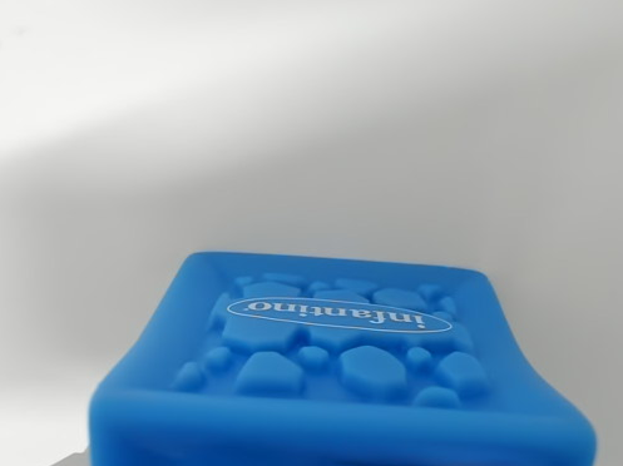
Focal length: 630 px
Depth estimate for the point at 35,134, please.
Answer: Depth: 10.8 cm.
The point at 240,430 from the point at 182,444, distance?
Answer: 0.7 cm
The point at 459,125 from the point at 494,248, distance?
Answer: Looks like 2.3 cm.
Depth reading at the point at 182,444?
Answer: Somewhere near 7.0 cm.
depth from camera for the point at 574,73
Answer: The point at 574,73 sits about 10.2 cm away.
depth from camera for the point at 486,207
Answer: 10.9 cm from the camera.
